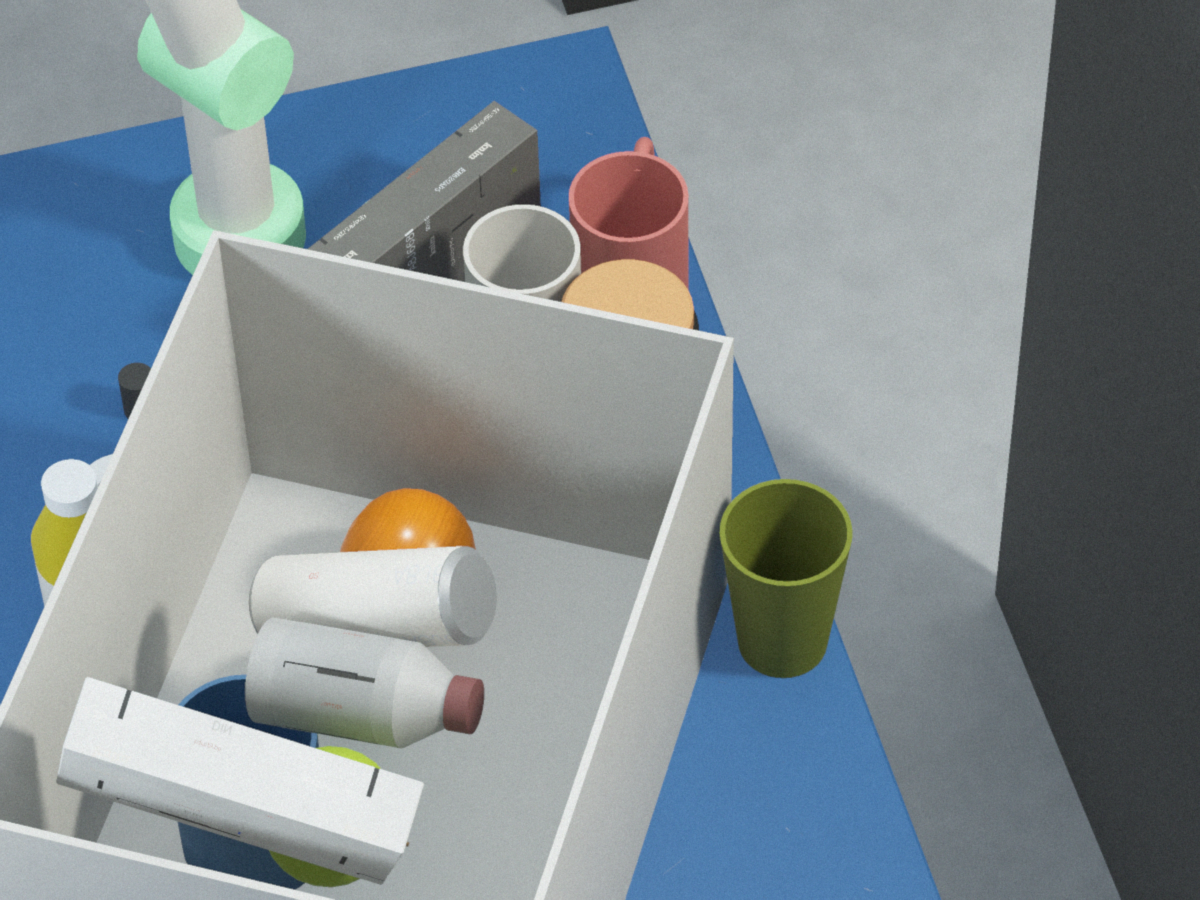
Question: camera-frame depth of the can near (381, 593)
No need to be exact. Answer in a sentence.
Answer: As far as I can tell, the can near (381, 593) is 2.2 metres from the camera.

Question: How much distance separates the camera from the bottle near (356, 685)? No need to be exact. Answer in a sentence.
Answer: The camera depth at the bottle near (356, 685) is 2.1 metres.

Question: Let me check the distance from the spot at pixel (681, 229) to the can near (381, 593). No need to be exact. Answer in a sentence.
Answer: The segment joining the spot at pixel (681, 229) and the can near (381, 593) has a length of 0.4 metres.

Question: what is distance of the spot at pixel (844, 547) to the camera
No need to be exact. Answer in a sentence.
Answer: The camera's distance to the spot at pixel (844, 547) comes out to 2.3 metres.

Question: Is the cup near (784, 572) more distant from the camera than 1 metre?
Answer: yep

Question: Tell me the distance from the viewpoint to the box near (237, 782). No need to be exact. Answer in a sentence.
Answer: From the viewpoint of this photo, the box near (237, 782) is 2.0 metres away.

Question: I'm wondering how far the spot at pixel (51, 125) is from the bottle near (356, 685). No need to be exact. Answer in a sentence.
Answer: Taking depth into account, the bottle near (356, 685) and the spot at pixel (51, 125) are 1.6 metres apart.

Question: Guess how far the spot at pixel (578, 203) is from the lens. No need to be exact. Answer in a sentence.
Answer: Relative to the camera, the spot at pixel (578, 203) sits at a depth of 2.5 metres.

